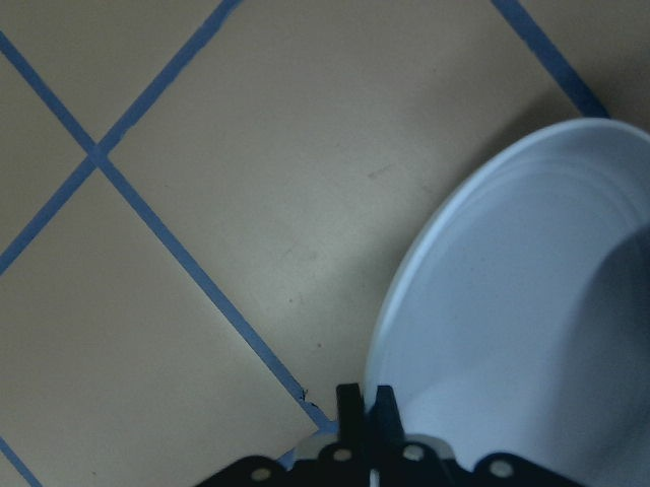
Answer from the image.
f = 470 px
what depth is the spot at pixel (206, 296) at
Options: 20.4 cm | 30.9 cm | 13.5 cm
30.9 cm
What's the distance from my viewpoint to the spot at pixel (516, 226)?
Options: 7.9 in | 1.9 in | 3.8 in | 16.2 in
7.9 in
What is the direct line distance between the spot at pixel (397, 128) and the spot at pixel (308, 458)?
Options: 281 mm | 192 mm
192 mm
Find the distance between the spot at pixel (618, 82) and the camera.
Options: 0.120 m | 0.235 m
0.235 m
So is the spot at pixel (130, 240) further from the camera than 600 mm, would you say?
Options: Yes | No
No
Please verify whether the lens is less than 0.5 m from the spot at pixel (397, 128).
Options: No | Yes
Yes
